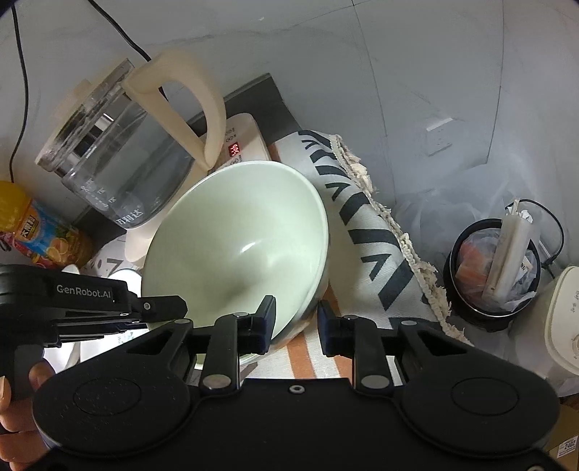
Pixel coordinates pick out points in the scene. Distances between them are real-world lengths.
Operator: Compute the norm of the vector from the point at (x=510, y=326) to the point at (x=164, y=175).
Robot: 71.5 centimetres.
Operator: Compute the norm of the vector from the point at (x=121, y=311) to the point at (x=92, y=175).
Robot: 15.0 centimetres.
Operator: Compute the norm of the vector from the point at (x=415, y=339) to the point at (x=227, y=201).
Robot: 16.2 centimetres.
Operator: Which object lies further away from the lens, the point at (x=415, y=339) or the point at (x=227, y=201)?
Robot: The point at (x=227, y=201).
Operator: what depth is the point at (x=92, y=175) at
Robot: 19.2 centimetres.
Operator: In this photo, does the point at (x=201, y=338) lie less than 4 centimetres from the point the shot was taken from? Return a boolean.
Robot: False
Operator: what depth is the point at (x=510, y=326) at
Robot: 45.7 centimetres.
